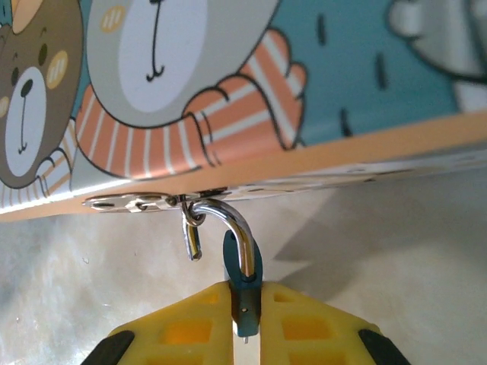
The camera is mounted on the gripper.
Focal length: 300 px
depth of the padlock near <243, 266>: 8.8 centimetres.
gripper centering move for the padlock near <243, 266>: Left by 0.1 centimetres, up by 1.2 centimetres.
